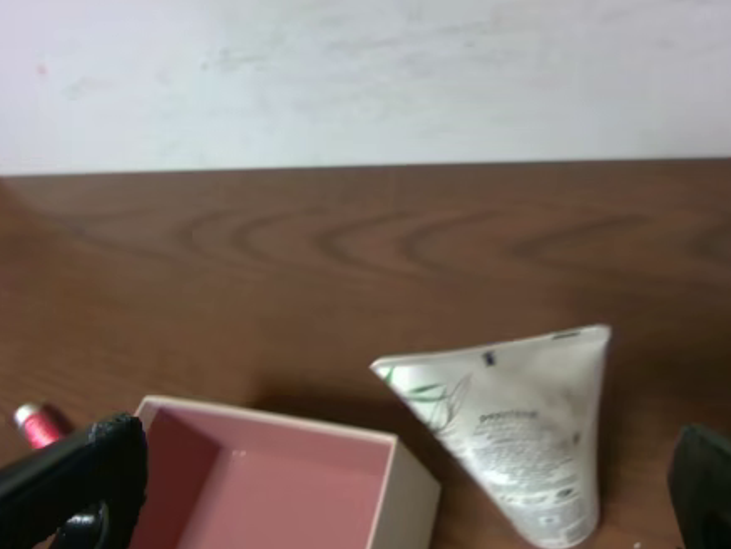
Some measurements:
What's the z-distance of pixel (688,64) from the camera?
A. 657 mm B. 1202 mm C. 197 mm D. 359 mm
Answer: D. 359 mm
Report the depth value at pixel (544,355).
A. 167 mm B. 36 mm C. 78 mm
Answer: A. 167 mm
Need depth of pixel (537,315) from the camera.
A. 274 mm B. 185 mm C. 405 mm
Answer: C. 405 mm
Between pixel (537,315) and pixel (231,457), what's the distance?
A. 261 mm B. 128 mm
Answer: A. 261 mm
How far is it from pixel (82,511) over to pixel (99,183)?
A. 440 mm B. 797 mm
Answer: B. 797 mm
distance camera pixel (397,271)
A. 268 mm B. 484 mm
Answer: B. 484 mm
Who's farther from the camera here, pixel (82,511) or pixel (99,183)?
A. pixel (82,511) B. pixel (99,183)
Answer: B. pixel (99,183)
